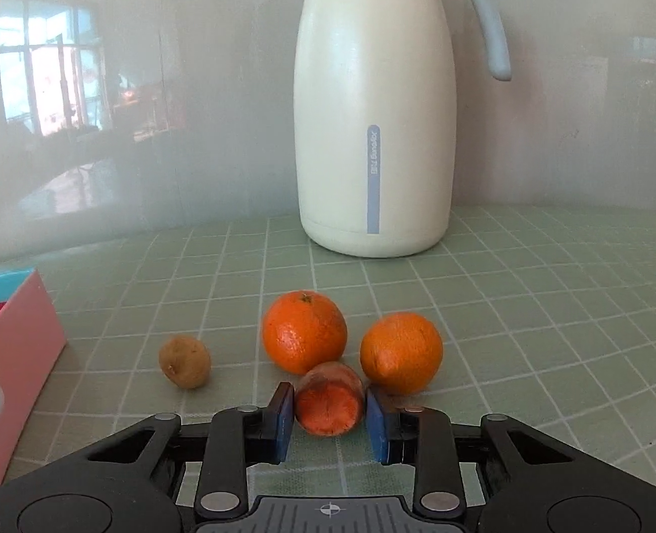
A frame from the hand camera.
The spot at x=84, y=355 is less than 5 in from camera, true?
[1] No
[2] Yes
1
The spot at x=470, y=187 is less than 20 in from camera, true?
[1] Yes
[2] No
1
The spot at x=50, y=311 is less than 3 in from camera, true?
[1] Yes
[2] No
2
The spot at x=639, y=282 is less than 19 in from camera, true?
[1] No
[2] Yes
2
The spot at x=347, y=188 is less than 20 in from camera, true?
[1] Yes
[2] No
1
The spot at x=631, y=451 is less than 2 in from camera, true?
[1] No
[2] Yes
1
